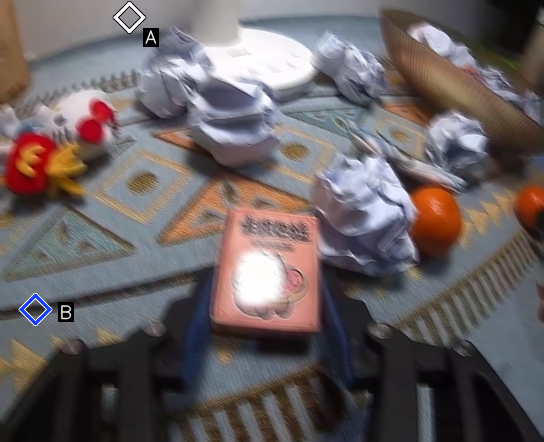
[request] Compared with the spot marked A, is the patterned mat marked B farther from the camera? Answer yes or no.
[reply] no
